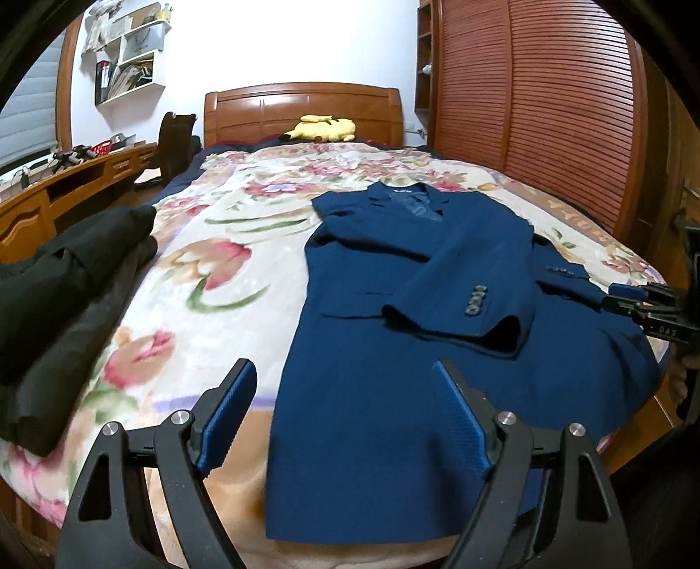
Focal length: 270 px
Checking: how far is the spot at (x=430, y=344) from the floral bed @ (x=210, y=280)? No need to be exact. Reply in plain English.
My estimate is 26cm.
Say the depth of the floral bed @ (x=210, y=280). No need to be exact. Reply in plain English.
Roughly 30cm from the viewpoint.
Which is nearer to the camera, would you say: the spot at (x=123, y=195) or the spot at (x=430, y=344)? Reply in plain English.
The spot at (x=430, y=344).
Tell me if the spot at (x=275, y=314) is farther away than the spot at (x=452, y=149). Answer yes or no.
No
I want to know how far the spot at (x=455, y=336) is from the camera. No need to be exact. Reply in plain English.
It's about 19cm away.
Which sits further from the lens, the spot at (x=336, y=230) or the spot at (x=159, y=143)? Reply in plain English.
The more distant is the spot at (x=159, y=143).
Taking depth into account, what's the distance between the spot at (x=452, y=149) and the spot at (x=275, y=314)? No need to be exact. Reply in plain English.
Straight line: 156cm.
